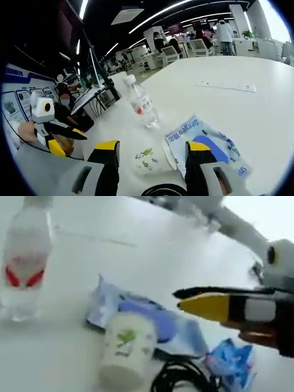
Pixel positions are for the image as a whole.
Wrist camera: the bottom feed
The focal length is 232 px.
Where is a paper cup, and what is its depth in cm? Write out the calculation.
Location: (125, 351)
Endpoints: (102, 348), (152, 355)
Apparent size = √((152 − 102)² + (355 − 348)²) = 50 px
True size ≈ 6.1 cm
Depth = focal length × true size ÷ apparent size = 232 × 6.1 ÷ 50 = 28.3 cm
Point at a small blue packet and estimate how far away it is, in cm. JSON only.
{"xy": [234, 365], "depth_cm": 39.4}
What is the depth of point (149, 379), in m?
0.315
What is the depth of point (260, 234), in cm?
210.5
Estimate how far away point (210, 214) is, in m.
2.295
